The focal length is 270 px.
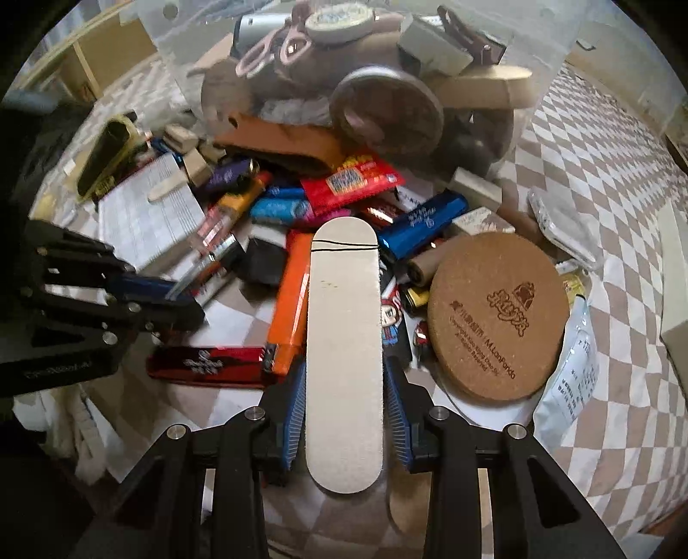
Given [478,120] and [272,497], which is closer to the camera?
[272,497]

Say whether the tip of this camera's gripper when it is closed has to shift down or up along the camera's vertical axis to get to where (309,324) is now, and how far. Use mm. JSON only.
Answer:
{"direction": "up", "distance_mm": 24}

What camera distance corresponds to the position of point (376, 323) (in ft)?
0.363

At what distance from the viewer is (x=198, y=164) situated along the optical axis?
0.168m

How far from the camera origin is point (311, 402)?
4.04 inches

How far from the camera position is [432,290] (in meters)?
0.129

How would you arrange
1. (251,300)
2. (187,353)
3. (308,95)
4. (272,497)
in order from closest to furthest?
1. (272,497)
2. (187,353)
3. (251,300)
4. (308,95)

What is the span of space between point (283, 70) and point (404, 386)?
23.4cm

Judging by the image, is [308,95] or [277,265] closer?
[277,265]

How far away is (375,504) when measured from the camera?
4.13 inches

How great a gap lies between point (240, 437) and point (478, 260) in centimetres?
13.4

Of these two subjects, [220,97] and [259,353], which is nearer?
[259,353]

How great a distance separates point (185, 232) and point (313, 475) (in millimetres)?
168

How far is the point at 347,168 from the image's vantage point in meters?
0.173

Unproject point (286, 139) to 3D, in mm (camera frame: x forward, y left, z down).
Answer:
(172, 45, -118)

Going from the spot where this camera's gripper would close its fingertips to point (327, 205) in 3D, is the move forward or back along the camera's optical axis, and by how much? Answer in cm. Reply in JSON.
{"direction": "forward", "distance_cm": 2.9}

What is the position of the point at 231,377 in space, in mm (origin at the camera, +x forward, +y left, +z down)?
(126, 61, 43)

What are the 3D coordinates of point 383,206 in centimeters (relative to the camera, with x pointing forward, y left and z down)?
(16.5, -2.4, -5.8)

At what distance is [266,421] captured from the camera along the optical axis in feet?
0.237

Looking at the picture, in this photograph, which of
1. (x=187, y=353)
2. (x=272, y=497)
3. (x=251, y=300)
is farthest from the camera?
(x=251, y=300)

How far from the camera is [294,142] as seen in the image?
0.170 m

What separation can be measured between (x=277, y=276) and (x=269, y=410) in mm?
83

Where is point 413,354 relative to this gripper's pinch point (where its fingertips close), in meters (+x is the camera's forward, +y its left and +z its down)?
(0.009, -0.035, -0.005)

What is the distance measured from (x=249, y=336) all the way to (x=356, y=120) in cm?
16.9

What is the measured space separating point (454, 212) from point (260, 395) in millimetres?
160

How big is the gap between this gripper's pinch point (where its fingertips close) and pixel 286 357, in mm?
32

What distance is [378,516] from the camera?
102 mm
